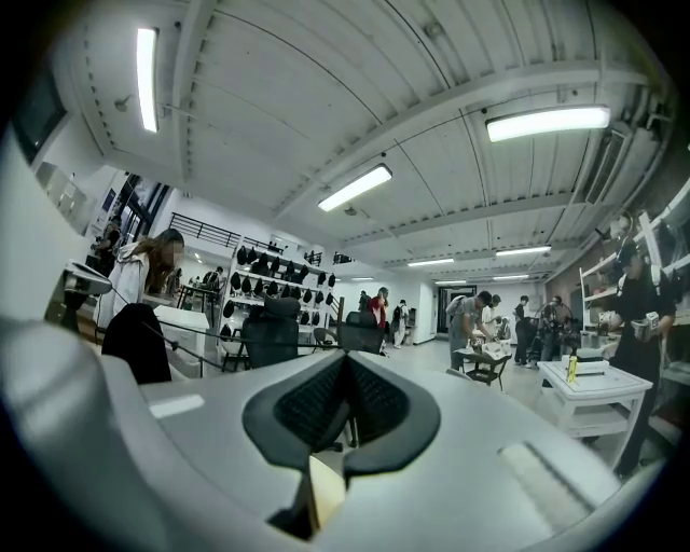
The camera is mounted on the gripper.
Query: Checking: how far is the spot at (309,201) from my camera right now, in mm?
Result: 2692 mm
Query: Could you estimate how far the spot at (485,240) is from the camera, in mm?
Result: 2938 mm
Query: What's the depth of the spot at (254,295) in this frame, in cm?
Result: 236 cm
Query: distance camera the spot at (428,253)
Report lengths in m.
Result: 4.23 m
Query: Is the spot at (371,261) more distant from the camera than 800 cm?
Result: No
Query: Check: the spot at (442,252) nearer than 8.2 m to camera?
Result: Yes
